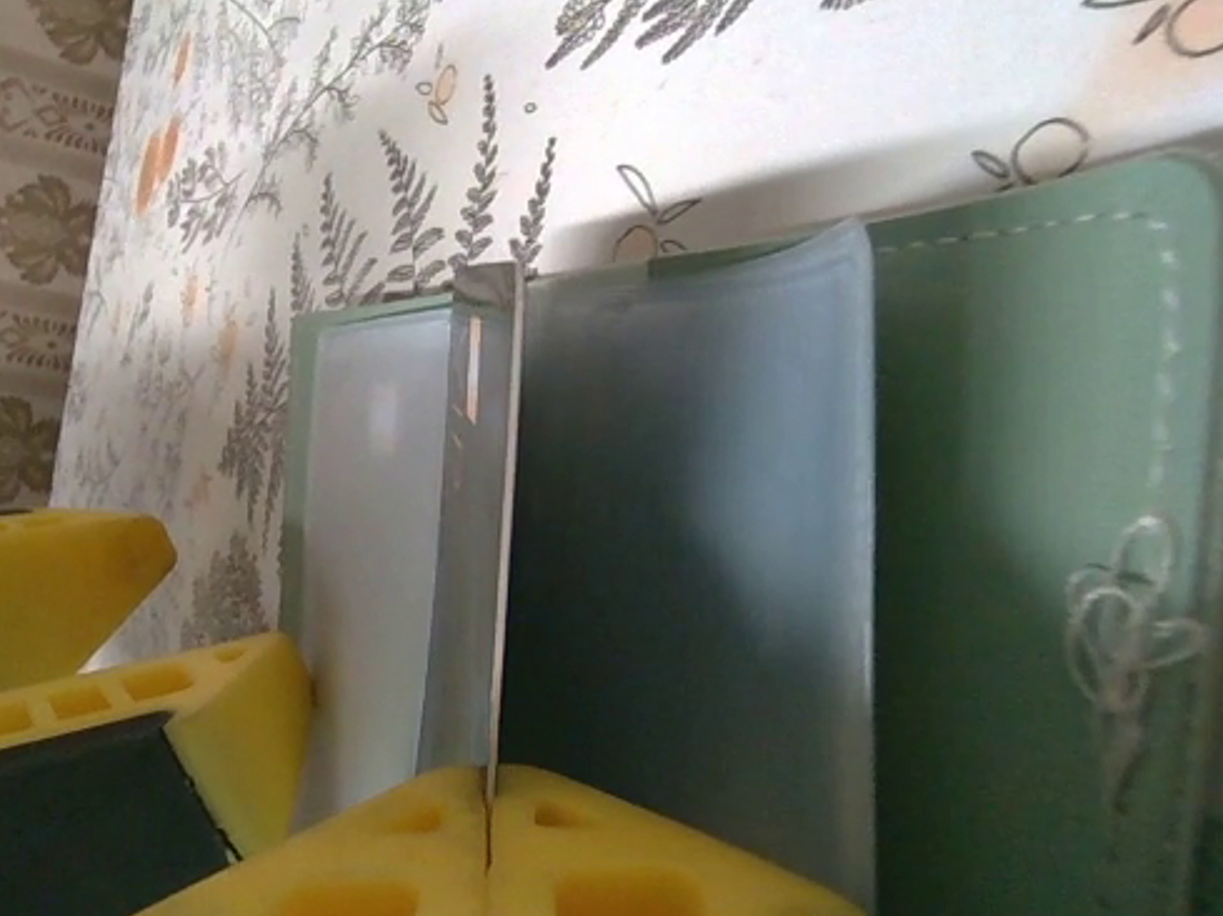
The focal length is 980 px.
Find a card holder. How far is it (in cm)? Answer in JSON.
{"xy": [1044, 544], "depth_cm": 7.1}
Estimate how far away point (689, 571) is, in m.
0.097
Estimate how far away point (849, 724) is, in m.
0.078
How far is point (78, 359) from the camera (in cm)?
54.0
